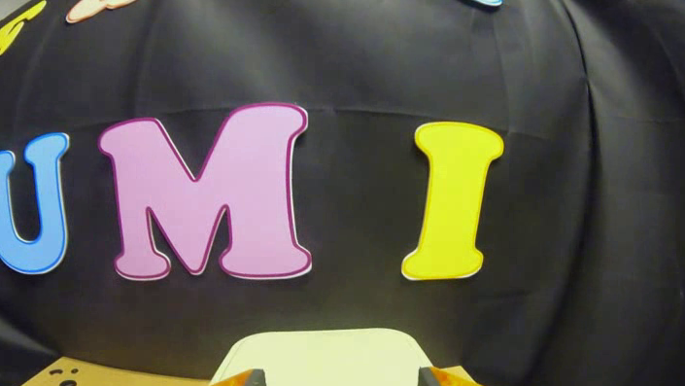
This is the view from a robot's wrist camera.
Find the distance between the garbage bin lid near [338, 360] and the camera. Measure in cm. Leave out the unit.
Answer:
26.5
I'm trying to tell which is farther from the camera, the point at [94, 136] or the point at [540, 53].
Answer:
point at [540, 53]
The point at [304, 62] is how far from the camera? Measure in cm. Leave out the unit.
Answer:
44.6
